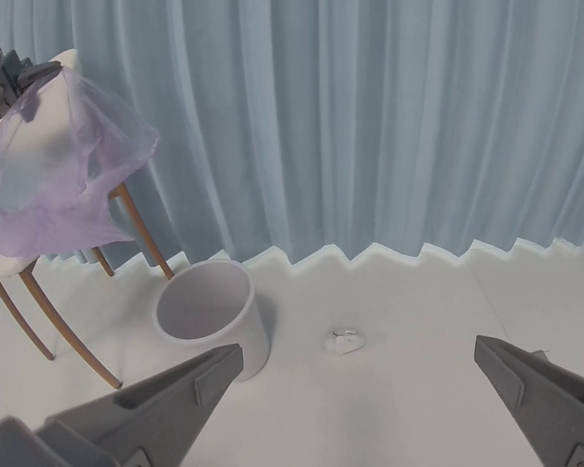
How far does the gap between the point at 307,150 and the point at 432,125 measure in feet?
1.120

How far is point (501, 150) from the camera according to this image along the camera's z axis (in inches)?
20.42

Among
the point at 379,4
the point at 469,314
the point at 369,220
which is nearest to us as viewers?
the point at 379,4

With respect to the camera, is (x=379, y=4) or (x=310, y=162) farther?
(x=310, y=162)

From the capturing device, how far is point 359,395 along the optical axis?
47.6cm

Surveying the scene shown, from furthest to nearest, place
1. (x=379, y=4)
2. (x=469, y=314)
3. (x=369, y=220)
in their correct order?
(x=369, y=220)
(x=469, y=314)
(x=379, y=4)

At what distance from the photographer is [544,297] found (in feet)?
1.630

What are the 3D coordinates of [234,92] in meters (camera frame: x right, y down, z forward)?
(-0.171, -0.372, 0.642)

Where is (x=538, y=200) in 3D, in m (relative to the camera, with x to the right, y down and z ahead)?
(0.778, -0.103, 0.560)

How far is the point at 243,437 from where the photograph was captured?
1.489 feet

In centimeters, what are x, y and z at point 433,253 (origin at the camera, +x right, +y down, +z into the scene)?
(46.5, 7.2, 75.7)

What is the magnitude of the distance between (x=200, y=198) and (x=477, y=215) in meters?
0.902

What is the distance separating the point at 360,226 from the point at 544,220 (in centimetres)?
66.2

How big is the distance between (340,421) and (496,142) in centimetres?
78.0

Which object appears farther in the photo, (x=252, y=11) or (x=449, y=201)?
(x=449, y=201)

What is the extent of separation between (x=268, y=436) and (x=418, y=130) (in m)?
0.780

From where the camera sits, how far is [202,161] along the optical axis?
2.367 ft

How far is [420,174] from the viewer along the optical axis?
2.004 feet

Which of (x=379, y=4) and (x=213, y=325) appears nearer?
(x=379, y=4)

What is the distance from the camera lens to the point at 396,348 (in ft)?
1.772

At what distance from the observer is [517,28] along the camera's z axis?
0.325m

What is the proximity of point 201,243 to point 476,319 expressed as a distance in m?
0.912

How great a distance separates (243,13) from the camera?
50.6cm
